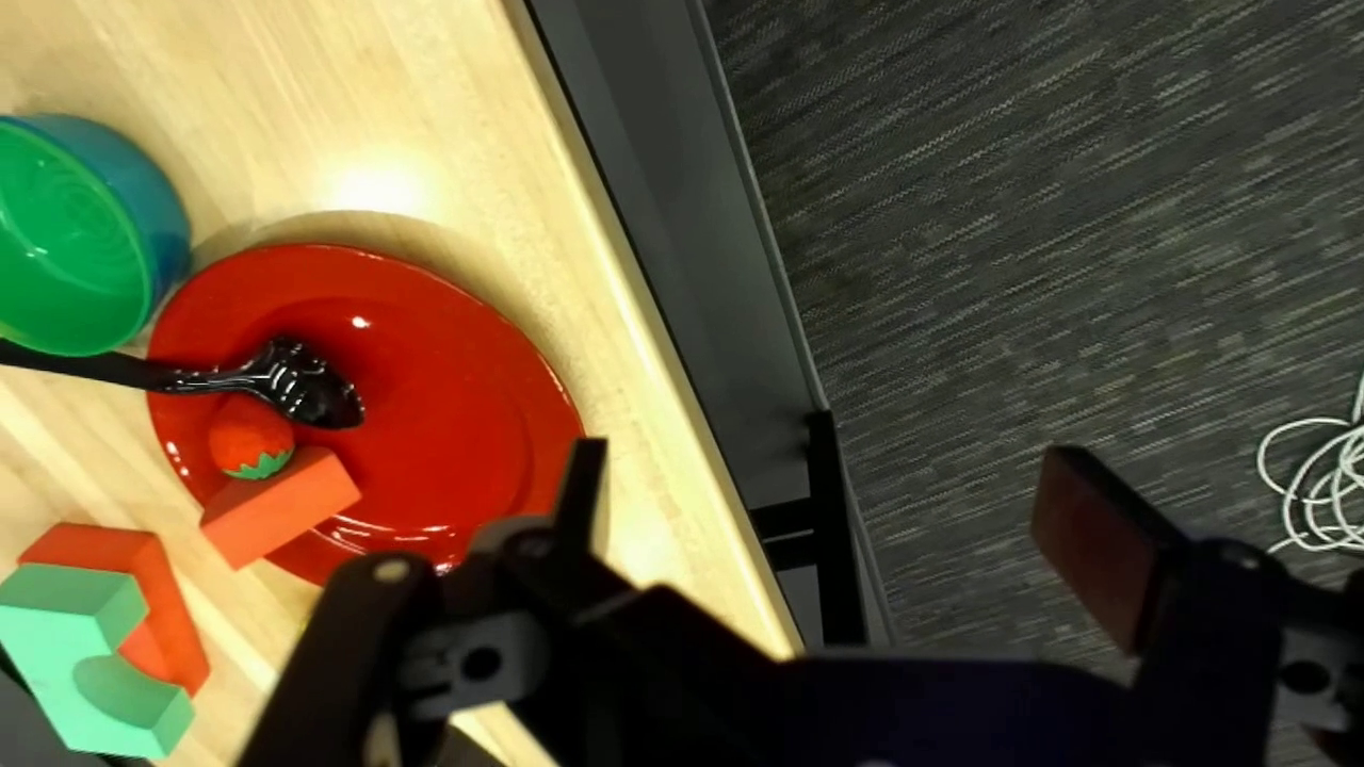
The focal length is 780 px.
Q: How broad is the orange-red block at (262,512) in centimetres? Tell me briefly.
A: Somewhere near 3.8 centimetres.
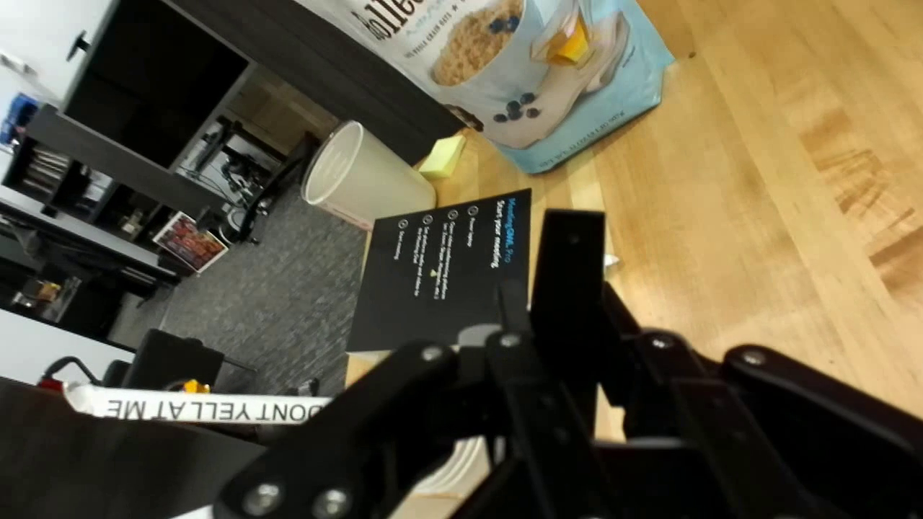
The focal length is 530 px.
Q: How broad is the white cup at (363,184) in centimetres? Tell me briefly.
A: Somewhere near 8.9 centimetres.
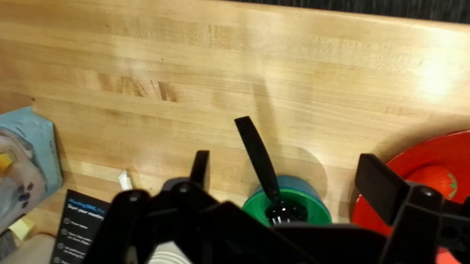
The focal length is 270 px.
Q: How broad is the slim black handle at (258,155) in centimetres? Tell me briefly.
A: Somewhere near 2.0 centimetres.
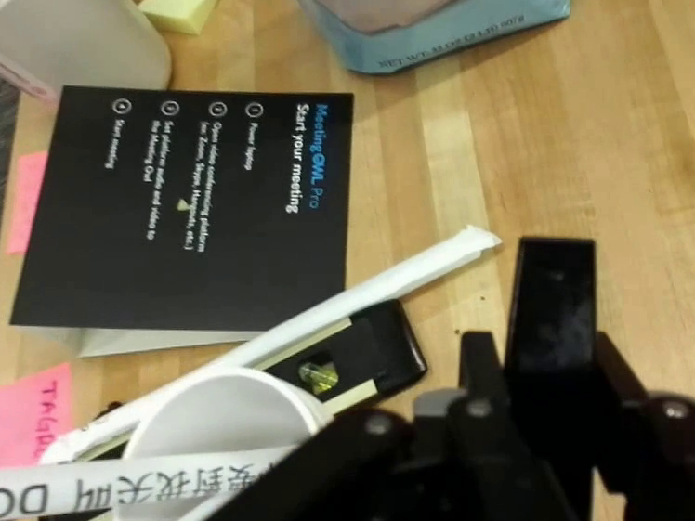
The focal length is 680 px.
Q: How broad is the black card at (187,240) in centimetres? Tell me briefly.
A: Somewhere near 17.2 centimetres.
